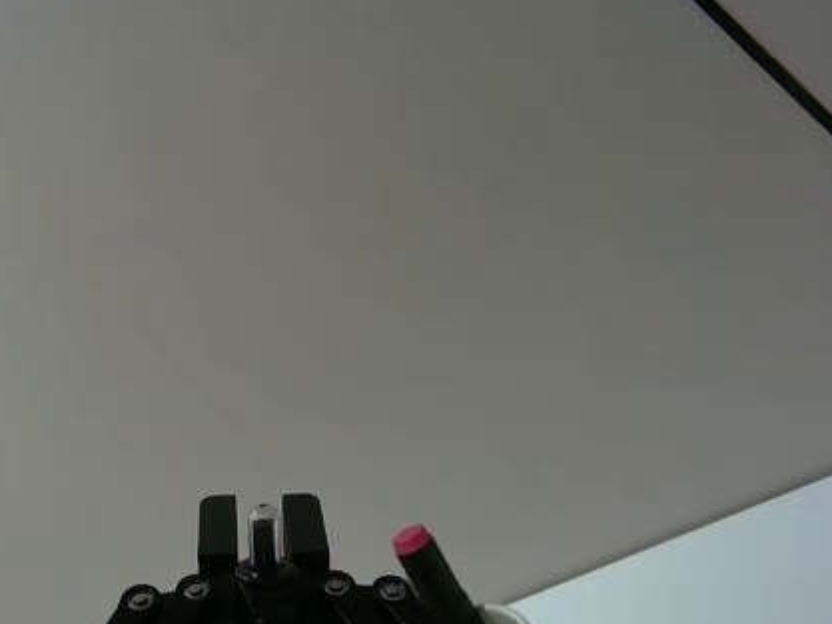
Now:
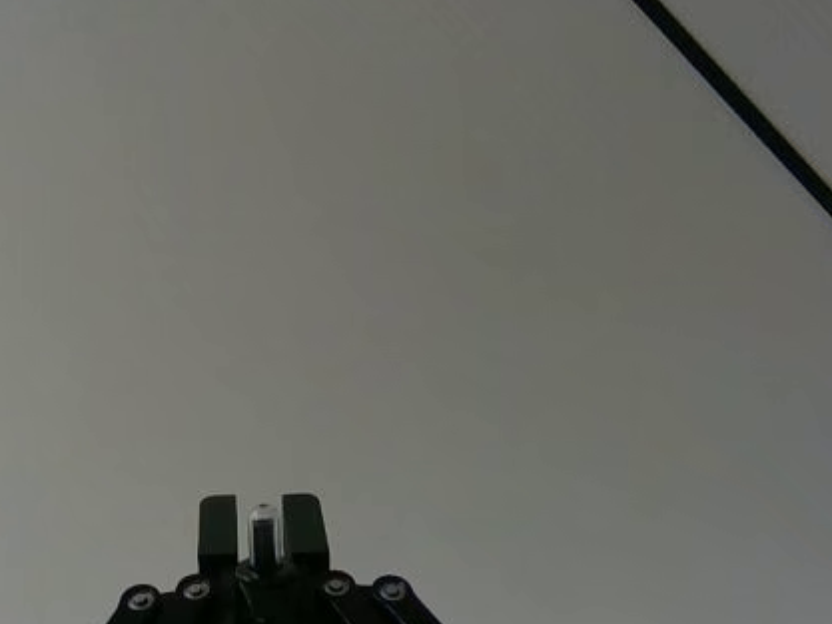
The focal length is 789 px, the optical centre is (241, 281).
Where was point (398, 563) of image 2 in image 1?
[413, 407]
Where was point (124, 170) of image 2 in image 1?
[162, 77]
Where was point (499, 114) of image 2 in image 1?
out of view
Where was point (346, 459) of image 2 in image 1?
[363, 315]
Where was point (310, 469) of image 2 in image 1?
[333, 329]
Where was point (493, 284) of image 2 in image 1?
[473, 142]
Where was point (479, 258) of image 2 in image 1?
[460, 120]
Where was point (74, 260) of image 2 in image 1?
[123, 162]
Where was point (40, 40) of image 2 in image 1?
out of view
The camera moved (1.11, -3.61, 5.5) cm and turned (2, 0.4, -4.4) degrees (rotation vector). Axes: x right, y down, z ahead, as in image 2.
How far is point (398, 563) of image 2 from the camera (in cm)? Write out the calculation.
Match in image 1: (413, 407)
Lens distortion: small
Corrected for the turn = (413, 407) rotated by (-2, -0.4, 4.4) degrees = (397, 448)
Disparity in y = 448 − 563 = -115 px
Pixels from centre = 448 − 281 = 167 px
Depth = (focal length × move down − pixels from centre × move ahead) / disparity = (789 × (-3.61) − 167 × 5.5) / (-115) = (-2848.29 − 918.5) / (-115) = -3766.79 / (-115) = 32.8 cm
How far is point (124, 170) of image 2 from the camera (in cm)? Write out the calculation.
Match in image 1: (162, 77)
Lens distortion: small
Corrected for the turn = (162, 77) rotated by (-2, -0.4, 4.4) degrees = (172, 100)
Disparity in y = 100 − 170 = -70 px
Pixels from centre = 100 − 281 = -181 px
Depth = (focal length × move down − pixels from centre × move ahead) / disparity = (789 × (-3.61) − (-181) × 5.5) / (-70) = (-2848.29 − (-995.5)) / (-70) = -1852.79 / (-70) = 26.5 cm
